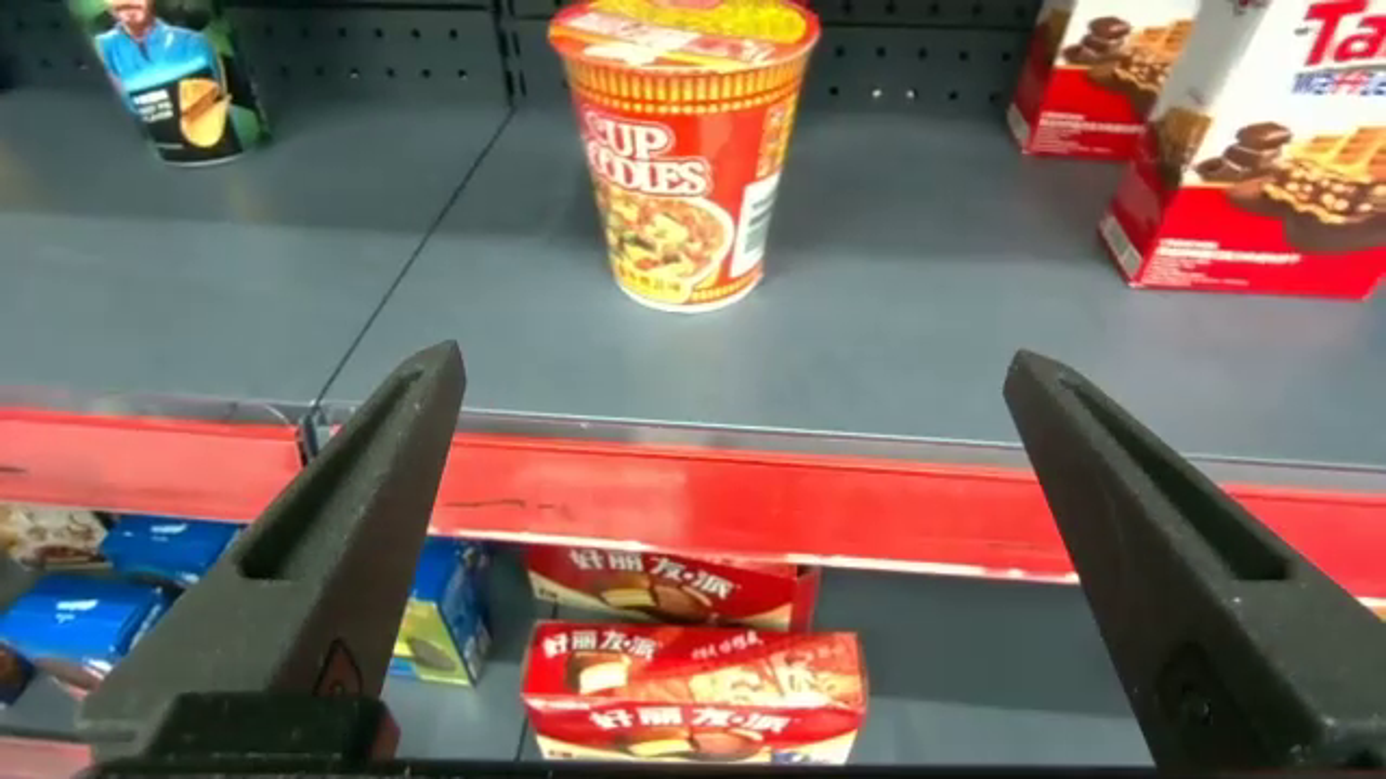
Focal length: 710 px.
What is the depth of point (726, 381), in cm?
27.1
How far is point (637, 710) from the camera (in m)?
0.496
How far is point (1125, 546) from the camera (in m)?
0.091
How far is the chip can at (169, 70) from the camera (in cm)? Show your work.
Physical span ~ 6.8 cm
Edges: (120, 97), (231, 38)
Apparent span = sqrt((231 - 120)**2 + (97 - 38)**2) = 126 px
Distance = focal length * physical span / apparent span = 710 * 6.8 / 126 = 38.3 cm
